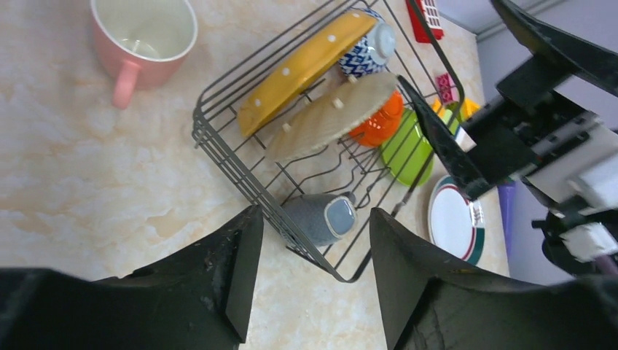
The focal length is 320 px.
1. Name the object, the grey mug seen at (331, 216) or the pink mug seen at (141, 36), that is farther from the gripper's fingertips.
pink mug
2. For alignment with the gripper, which side of the frame should the patterned bowl seen at (368, 47) be shifted toward?
left
3. gripper needs to line up with the orange bowl seen at (378, 123) — move left or right?
right
4. Advancing 20 cm: do the gripper fingertips stop short of the orange bowl seen at (378, 123)? True or false?
true
